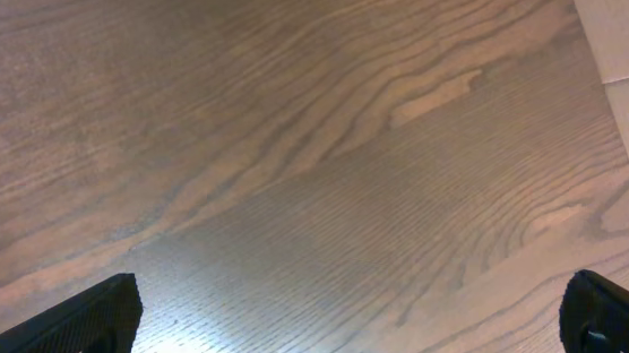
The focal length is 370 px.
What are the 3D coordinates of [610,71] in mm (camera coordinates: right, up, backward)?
(347, 123, -427)

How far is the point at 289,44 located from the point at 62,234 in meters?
0.243

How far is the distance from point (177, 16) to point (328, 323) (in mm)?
302

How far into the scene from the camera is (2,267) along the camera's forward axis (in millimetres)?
272

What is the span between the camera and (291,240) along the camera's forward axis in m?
0.333

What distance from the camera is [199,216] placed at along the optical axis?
0.311 m

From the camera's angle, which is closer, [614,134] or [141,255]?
[141,255]

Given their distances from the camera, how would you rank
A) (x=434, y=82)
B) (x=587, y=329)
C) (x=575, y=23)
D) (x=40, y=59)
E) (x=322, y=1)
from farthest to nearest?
(x=575, y=23), (x=434, y=82), (x=322, y=1), (x=40, y=59), (x=587, y=329)

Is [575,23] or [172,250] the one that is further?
[575,23]

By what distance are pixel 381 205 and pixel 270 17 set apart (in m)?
0.202

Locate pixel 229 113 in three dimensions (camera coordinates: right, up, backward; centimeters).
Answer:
(-7.4, 5.4, -31.6)

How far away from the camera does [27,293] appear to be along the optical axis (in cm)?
27.7

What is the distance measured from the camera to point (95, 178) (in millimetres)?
289

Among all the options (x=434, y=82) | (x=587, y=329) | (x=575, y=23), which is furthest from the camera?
(x=575, y=23)

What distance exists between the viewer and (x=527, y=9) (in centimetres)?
40.2

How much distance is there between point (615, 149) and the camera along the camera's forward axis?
440 millimetres

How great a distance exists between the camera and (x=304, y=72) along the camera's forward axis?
1.096 feet

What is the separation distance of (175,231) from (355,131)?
18.3 centimetres

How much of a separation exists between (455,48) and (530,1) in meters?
0.115

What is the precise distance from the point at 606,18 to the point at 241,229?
0.461m

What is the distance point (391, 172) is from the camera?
35.9 cm

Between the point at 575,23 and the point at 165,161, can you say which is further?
the point at 575,23

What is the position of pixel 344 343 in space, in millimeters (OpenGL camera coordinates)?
(28, -157, -348)
